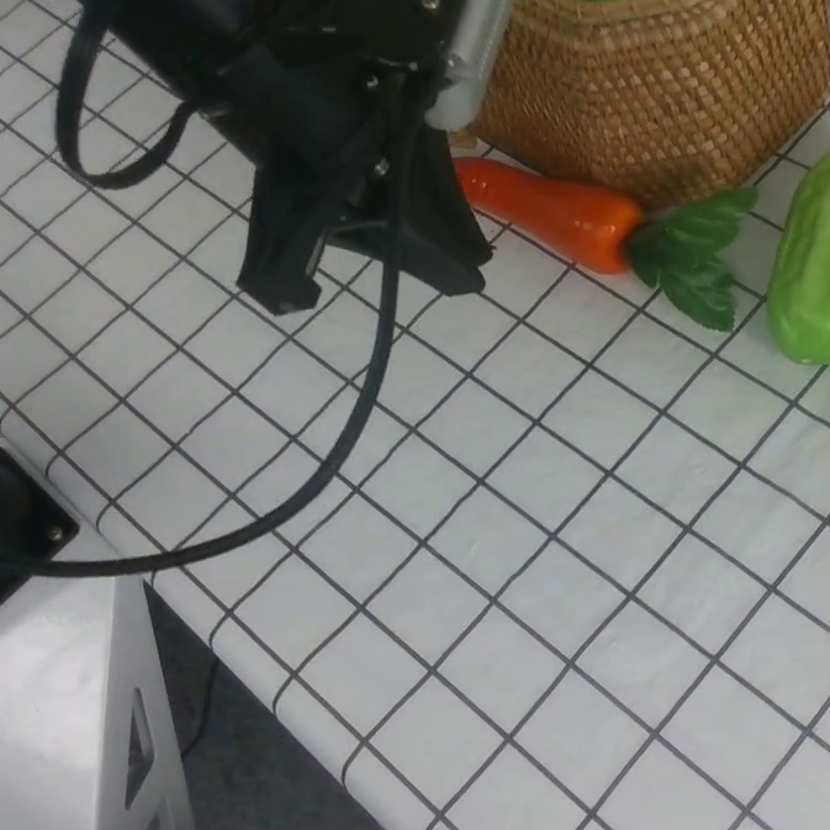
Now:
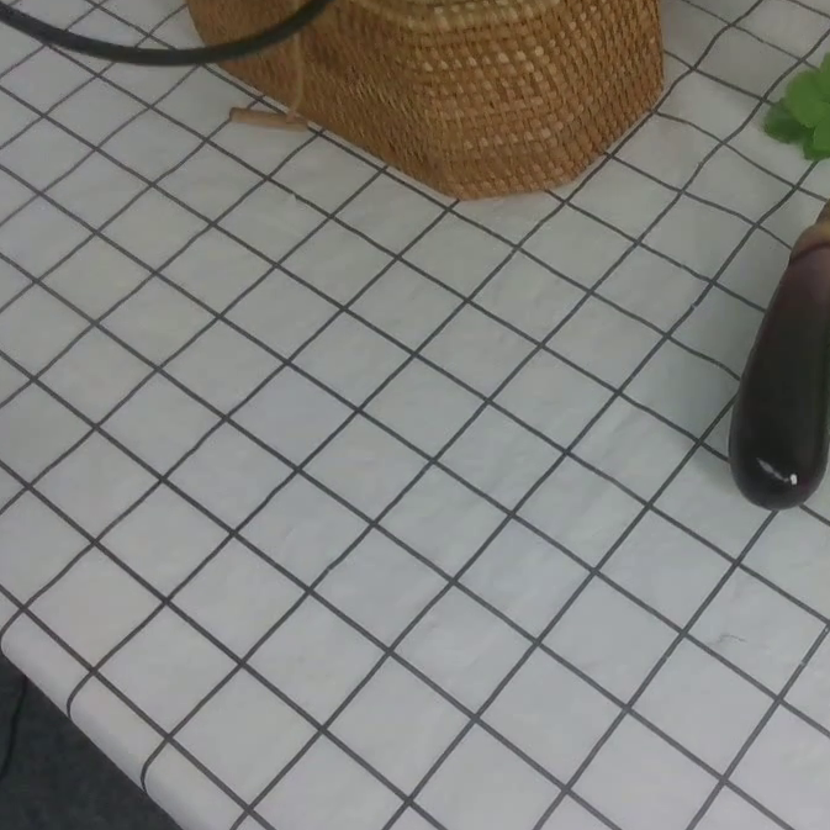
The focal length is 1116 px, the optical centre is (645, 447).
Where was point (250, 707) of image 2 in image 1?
[440, 714]
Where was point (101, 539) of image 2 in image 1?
[300, 547]
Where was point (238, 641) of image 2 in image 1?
[429, 649]
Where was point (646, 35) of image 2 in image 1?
[815, 39]
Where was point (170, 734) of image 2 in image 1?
[366, 738]
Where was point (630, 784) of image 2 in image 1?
[812, 809]
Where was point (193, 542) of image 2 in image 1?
[385, 551]
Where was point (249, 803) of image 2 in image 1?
[440, 809]
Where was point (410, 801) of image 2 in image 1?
[593, 814]
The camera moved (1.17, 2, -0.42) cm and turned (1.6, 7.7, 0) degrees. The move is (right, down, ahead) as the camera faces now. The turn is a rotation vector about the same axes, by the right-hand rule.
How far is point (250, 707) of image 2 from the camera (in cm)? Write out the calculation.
In image 1: (440, 714)
Lens distortion: small
Corrected for the turn = (440, 714) rotated by (-1.6, -7.7, 0) degrees = (278, 757)
Disparity in y = 757 − 707 = 50 px
Pixels from centre = 757 − 447 = 310 px
Depth = (focal length × move down − pixels from centre × move ahead) ÷ disparity = (1116 × 2 − 310 × (-0.42)) ÷ 50 = (2232 − (-130.2)) ÷ 50 = 2362.2 ÷ 50 = 47.2 cm
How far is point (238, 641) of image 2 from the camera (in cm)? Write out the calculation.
In image 1: (429, 649)
Lens distortion: small
Corrected for the turn = (429, 649) rotated by (-1.6, -7.7, 0) degrees = (267, 689)
Disparity in y = 689 − 641 = 48 px
Pixels from centre = 689 − 447 = 242 px
Depth = (focal length × move down − pixels from centre × move ahead) ÷ disparity = (1116 × 2 − 242 × (-0.42)) ÷ 48 = (2232 − (-101.64)) ÷ 48 = 2333.64 ÷ 48 = 48.6 cm
